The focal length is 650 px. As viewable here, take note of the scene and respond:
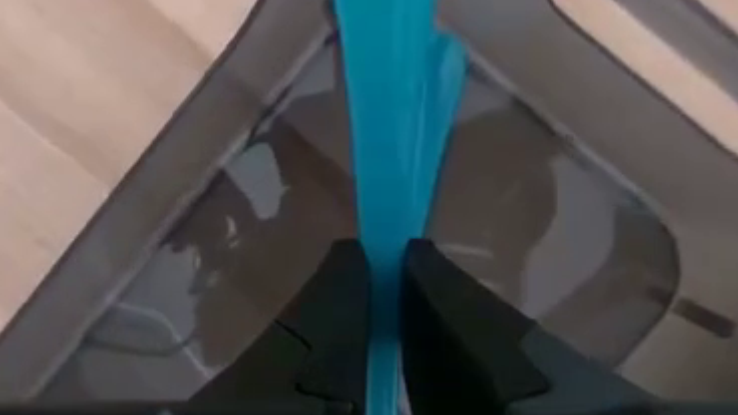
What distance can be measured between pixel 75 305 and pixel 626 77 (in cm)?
16.4

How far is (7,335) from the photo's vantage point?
178mm

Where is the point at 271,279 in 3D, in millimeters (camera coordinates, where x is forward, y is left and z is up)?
(180, 27, -20)

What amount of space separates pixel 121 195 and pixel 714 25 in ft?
0.555

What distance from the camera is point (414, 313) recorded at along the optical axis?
94 millimetres

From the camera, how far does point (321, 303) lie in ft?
0.266

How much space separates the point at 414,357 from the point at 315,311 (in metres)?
0.023

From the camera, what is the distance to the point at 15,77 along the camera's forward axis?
0.171 meters

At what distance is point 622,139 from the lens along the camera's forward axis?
0.181 metres

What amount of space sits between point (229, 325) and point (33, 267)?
0.057m

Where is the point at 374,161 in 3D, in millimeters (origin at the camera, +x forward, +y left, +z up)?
(100, -1, 7)

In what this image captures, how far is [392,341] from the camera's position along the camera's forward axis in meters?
0.101

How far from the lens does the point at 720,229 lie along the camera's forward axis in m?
0.185

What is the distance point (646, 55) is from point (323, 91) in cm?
8.9

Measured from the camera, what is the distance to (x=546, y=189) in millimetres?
182

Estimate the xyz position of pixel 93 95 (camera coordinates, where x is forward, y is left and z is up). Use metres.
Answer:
(0.172, 0.076, 0.031)

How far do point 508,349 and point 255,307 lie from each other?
0.120 m

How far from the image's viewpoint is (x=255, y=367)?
0.213 feet
